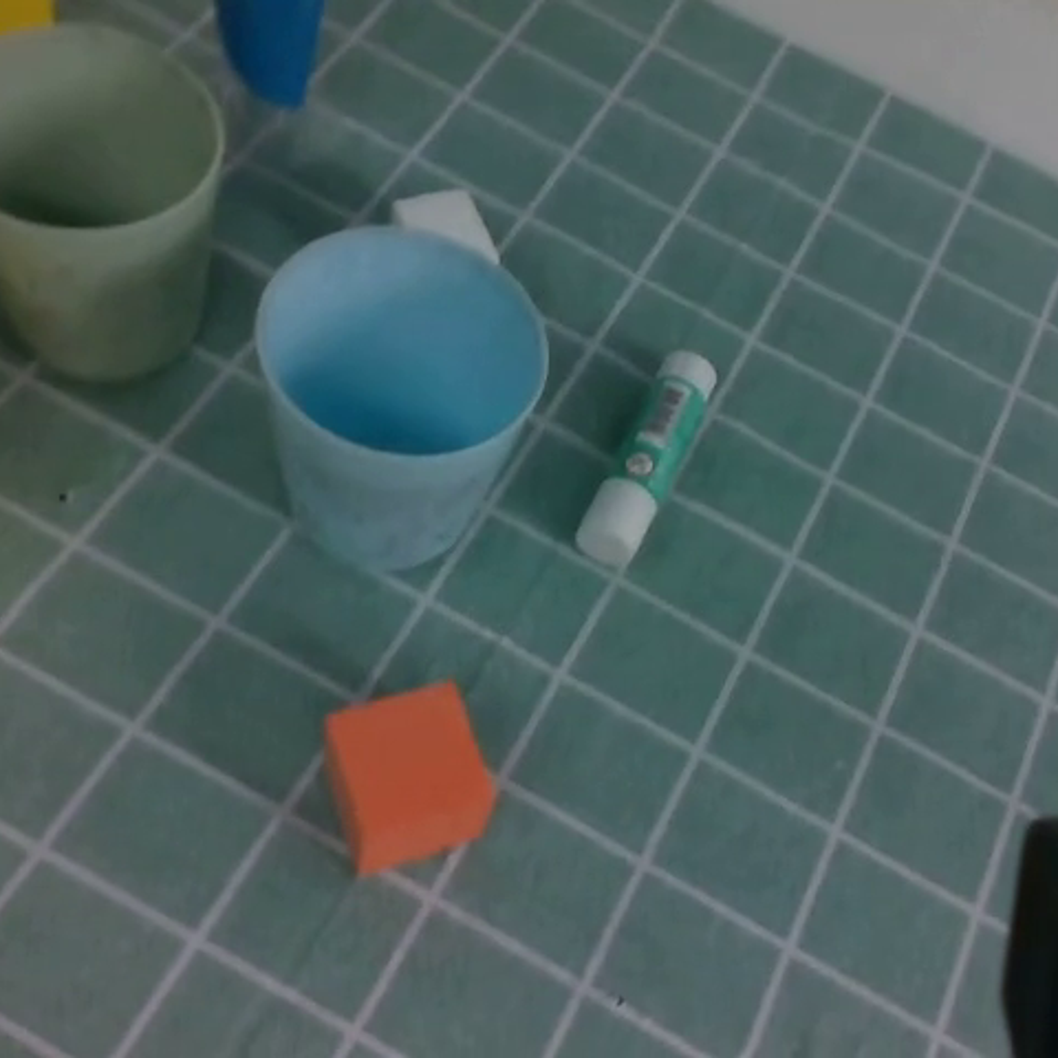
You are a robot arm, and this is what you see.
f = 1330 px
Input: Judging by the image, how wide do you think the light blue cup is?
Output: 0.074 meters
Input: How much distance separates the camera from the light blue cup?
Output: 0.400 meters
